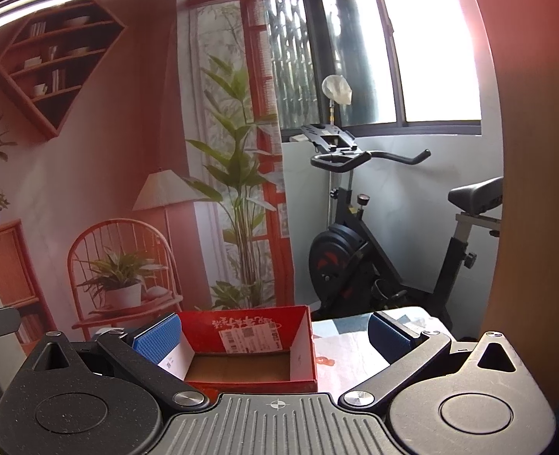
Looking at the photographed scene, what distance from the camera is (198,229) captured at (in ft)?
3.48

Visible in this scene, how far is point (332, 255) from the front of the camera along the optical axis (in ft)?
4.67

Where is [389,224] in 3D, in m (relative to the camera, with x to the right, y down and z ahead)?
(0.580, -0.021, 1.444)

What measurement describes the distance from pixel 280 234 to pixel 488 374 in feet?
3.88

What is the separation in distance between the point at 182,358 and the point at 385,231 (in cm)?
122.9

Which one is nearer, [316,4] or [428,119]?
[428,119]

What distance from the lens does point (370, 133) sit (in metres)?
1.53

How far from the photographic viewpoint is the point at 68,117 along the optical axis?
74.1 centimetres

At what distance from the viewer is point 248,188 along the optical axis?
44.46 inches

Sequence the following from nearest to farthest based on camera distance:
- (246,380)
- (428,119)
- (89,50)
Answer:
1. (246,380)
2. (89,50)
3. (428,119)

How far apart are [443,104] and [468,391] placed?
4.913 feet

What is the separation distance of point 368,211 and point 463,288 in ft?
2.27

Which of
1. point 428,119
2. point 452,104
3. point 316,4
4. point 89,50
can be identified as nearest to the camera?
point 89,50

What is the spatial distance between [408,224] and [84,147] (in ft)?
4.68

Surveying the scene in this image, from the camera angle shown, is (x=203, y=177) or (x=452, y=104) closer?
(x=203, y=177)

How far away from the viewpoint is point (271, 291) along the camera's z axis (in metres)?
1.26

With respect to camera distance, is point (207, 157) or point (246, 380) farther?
point (207, 157)

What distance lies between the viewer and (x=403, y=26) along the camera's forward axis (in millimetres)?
1191

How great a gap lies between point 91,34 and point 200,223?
87.1 cm

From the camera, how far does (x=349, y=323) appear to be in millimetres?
735

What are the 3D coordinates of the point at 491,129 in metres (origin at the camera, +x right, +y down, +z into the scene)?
(0.817, -0.393, 0.848)

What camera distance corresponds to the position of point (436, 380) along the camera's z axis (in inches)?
2.24

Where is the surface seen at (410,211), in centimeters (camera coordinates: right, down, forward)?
(63.6, -8.4, 130.5)
